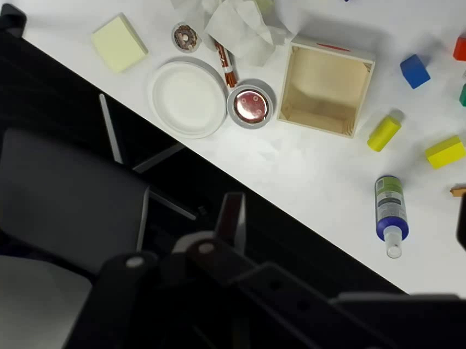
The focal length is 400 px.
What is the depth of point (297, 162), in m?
0.781
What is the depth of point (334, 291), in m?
1.894
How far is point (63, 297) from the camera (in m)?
1.138
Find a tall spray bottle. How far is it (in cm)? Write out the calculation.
Position in the image: (390, 206)
Edge pixels: (375, 217), (407, 216)
Span in the image = √((407 - 375)² + (217 - 216)²) = 32 px
Real span ≈ 4.9 cm
Depth = focal length × real span / span in the image = 400 × 4.9 / 32 = 61.3 cm
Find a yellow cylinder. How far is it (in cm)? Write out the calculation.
Position in the image: (384, 133)
Edge pixels: (371, 147), (394, 120)
Span in the image = √((394 - 371)² + (147 - 120)²) = 35 px
Real span ≈ 6.2 cm
Depth = focal length × real span / span in the image = 400 × 6.2 / 35 = 70.9 cm
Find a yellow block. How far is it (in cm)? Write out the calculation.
Position in the image: (445, 152)
Edge pixels: (428, 161), (463, 143)
Span in the image = √((463 - 428)² + (161 - 143)²) = 39 px
Real span ≈ 6.3 cm
Depth = focal length × real span / span in the image = 400 × 6.3 / 39 = 64.6 cm
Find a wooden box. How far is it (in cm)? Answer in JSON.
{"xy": [286, 80], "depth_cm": 66.1}
